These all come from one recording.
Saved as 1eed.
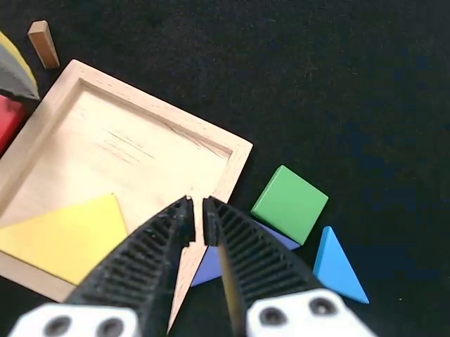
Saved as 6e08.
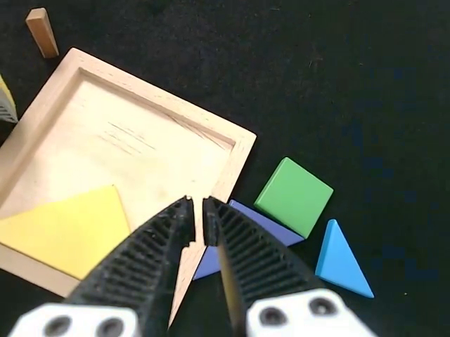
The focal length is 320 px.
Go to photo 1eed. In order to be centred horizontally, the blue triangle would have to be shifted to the left.
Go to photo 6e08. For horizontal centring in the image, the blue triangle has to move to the left.
